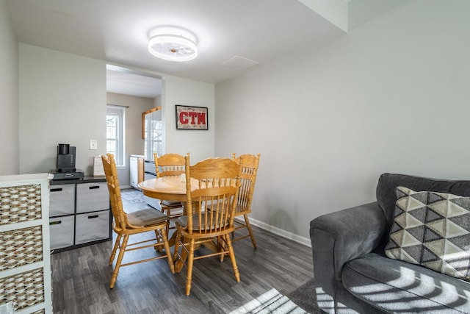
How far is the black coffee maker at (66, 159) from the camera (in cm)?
268.9
